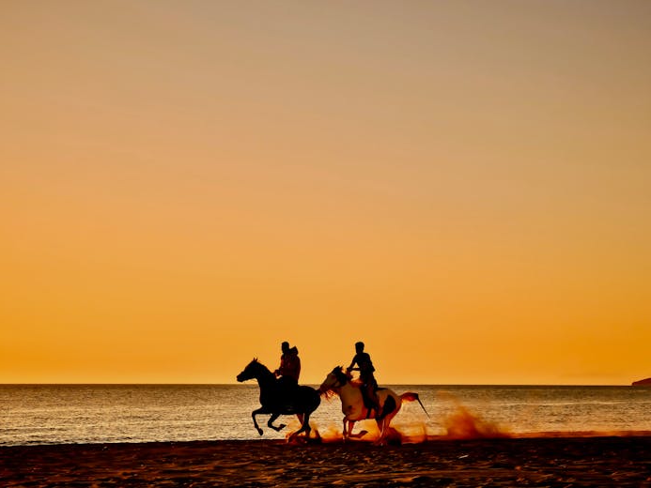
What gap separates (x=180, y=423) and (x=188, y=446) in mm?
47961

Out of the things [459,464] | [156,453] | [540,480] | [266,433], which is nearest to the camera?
[540,480]

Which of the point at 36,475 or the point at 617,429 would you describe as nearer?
the point at 36,475

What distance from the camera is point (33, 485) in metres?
17.1

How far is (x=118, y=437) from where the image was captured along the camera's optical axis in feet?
185

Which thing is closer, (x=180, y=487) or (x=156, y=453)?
(x=180, y=487)

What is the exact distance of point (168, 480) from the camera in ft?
57.5

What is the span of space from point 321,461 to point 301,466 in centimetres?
140

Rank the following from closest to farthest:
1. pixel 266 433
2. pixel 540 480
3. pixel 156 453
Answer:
pixel 540 480, pixel 156 453, pixel 266 433

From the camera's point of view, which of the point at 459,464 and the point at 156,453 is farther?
the point at 156,453

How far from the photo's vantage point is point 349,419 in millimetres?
26633

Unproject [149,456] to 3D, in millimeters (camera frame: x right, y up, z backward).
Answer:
(-4579, -5553, -22999)

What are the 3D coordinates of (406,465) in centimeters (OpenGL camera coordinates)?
(180, -493, -1959)

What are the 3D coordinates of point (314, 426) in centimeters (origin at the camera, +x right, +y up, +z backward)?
(-37, -601, -2893)

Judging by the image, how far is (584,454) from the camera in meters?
21.2

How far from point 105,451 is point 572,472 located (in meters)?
13.2

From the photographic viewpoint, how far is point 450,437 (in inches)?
1203

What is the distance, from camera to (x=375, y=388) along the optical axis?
2678 centimetres

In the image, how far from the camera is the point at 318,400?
91.7 feet

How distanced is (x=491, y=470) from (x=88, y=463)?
9745mm

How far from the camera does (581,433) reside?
31095 millimetres

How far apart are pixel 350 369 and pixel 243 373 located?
383 centimetres

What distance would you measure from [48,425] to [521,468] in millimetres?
64269
